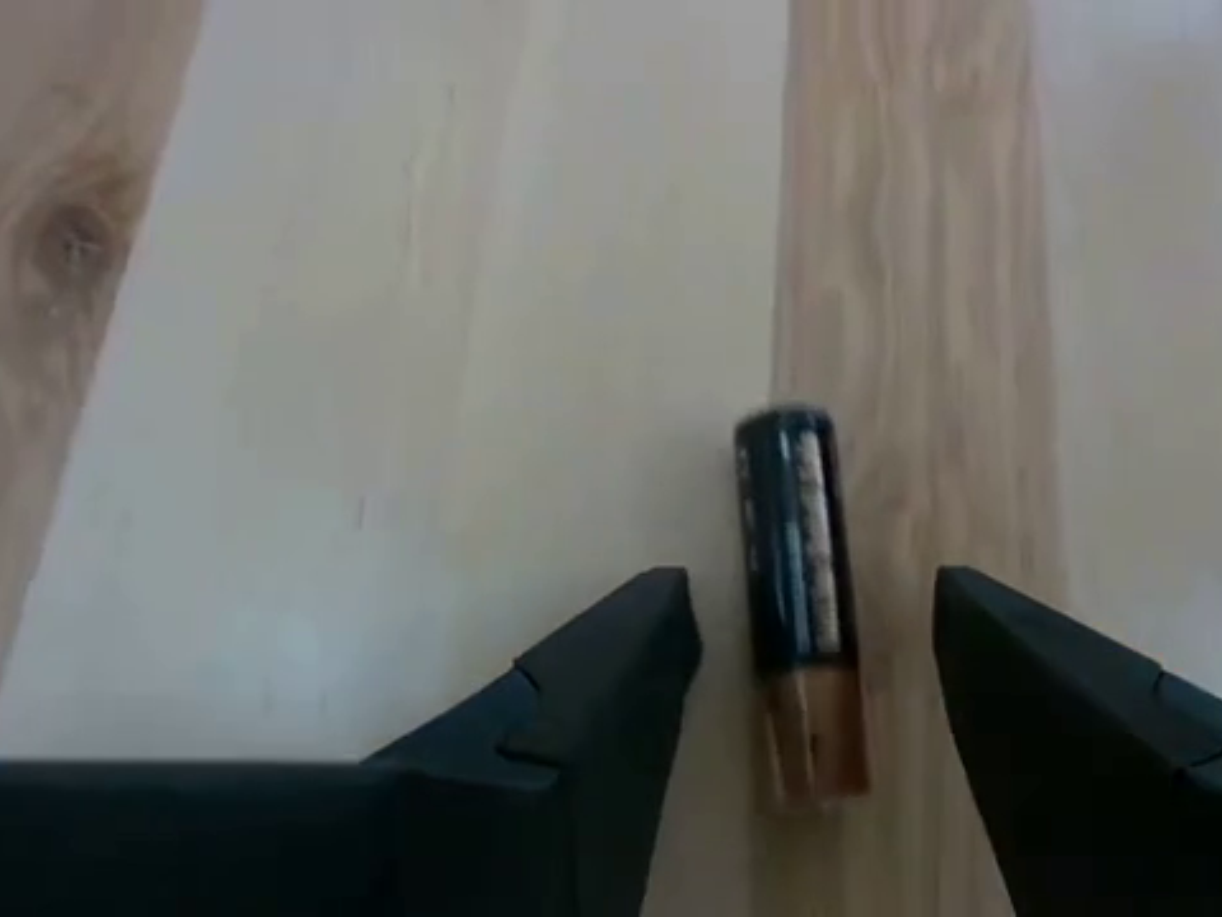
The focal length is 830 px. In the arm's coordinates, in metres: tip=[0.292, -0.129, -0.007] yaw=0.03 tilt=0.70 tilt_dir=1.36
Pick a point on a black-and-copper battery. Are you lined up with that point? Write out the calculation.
Black-and-copper battery: at (800, 612)
Going straight down, the gripper lands at: (810, 609)
Gap right in the picture ~ -0.005 m
Gap up in the picture ~ -0.002 m
Picture right, in the arm's axes = (cos(yaw), sin(yaw)) = (cos(0.03), sin(0.03)) = (1.000, 0.030)
Picture up, in the arm's axes = (-sin(yaw), cos(yaw)) = (-0.030, 1.000)
Move = gap right * picture right + gap up * picture up = -0.005 * (1.000, 0.030) + (-0.002) * (-0.030, 1.000) = (-0.005, -0.002) m
New position = tip + move = (0.292, -0.129) + (-0.005, -0.002) = (0.287, -0.131) m
Length of the move = sqrt((-0.005)**2 + (-0.002)**2) = 0.005 m
Lined up (within 0.02 m)? 0.005 < 0.02, so yes
